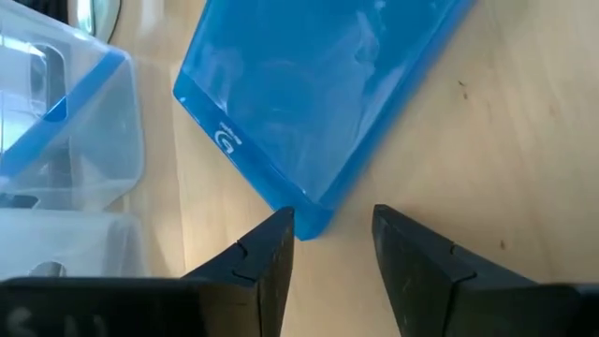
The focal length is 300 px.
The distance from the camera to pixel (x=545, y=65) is 3.4 inches.
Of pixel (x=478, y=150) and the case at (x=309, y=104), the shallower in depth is pixel (x=478, y=150).
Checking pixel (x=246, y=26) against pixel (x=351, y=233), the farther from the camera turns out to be pixel (x=246, y=26).
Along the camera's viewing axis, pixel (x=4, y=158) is 6.8 inches out.
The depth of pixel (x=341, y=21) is 5.0 inches.
